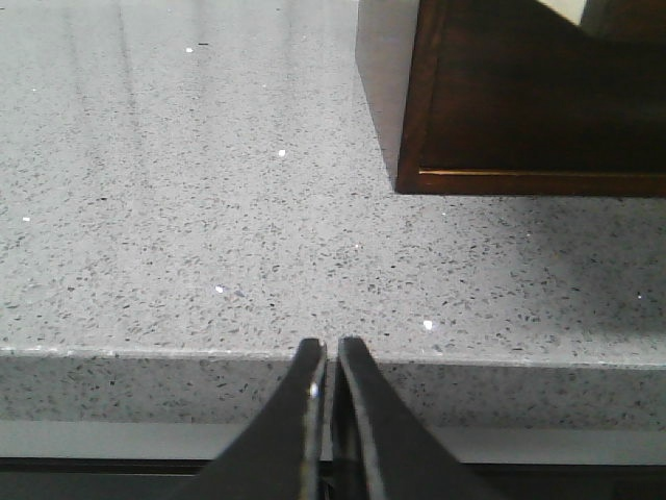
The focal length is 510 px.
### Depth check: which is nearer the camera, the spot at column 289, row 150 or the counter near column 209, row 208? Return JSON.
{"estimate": "counter near column 209, row 208"}

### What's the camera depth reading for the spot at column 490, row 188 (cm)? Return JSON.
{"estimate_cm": 27.4}

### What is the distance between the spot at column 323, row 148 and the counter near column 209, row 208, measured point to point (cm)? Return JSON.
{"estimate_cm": 9.3}

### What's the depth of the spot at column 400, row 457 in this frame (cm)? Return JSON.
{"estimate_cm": 7.3}

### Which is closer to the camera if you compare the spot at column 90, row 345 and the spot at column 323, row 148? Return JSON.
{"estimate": "spot at column 90, row 345"}

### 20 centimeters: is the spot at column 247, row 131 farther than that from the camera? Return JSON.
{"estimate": true}

